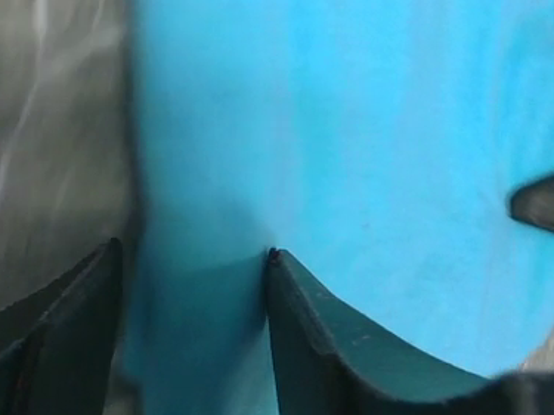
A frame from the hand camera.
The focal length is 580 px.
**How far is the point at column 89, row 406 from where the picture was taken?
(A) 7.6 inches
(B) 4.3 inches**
(B)

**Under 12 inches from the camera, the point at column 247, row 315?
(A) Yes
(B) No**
(A)

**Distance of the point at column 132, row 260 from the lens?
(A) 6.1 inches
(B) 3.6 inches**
(A)

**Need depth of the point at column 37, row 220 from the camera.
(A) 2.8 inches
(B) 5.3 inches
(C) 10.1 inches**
(B)

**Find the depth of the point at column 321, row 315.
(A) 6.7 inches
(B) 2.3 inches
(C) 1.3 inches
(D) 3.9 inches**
(D)

